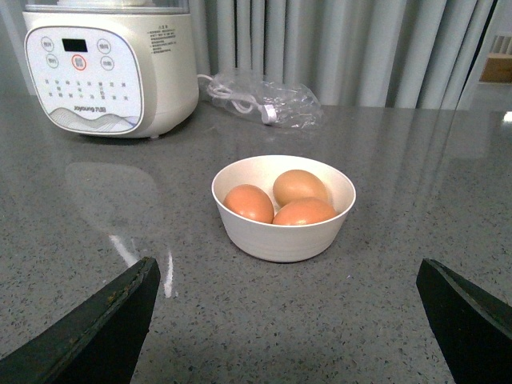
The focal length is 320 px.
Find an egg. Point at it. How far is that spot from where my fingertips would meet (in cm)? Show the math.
Where the fingertips would meet: pixel (281, 267), depth ≈ 10.0 cm
Egg: pixel (248, 200), depth ≈ 25.6 cm
Forward = object depth - fingertip depth = 25.6 - 10.0 = 15.6 cm
Right of the fingertips ≈ -1.5 cm
Down from the fingertips ≈ -1.9 cm
Total distance = sqrt(forward^2 + right^2 + down^2) = sqrt(15.6^2 + (-1.5)^2 + (-1.9)^2) = 15.8 cm
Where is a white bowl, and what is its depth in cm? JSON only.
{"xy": [269, 242], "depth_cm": 22.9}
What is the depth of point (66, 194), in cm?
33.7
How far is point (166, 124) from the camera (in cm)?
45.7
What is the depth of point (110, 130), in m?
0.426
